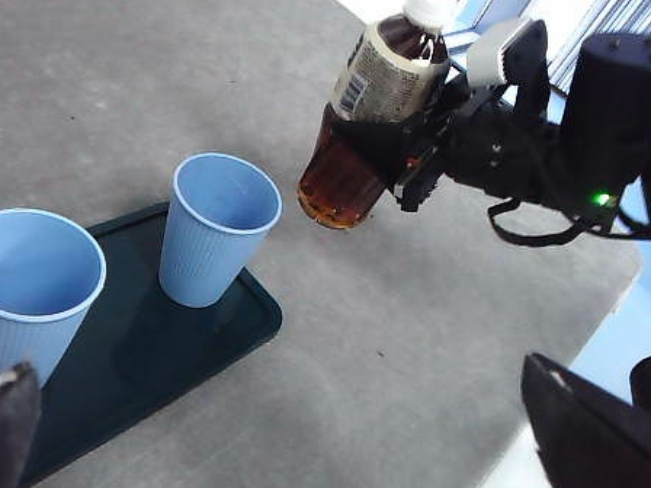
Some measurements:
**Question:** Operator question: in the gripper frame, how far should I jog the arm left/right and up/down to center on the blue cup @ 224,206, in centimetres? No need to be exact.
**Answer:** Shift 5 cm left and 11 cm down.

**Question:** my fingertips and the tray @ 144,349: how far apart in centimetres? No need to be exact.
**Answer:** approx 39 cm

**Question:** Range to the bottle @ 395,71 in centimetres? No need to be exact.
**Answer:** Somewhere near 48 cm.

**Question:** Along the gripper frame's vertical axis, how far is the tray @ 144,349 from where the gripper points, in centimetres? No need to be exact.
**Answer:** Go 19 cm down.

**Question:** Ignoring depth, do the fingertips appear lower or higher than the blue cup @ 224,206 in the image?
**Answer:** The fingertips are lower in the image.

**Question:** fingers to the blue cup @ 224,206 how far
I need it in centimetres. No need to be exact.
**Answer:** I'd put it at 42 cm.

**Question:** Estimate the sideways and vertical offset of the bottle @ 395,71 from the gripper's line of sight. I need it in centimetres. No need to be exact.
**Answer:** Roughly 8 cm right and 0 cm up.

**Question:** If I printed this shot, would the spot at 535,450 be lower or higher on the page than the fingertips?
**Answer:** In the shot, the spot at 535,450 appears lower than the fingertips.

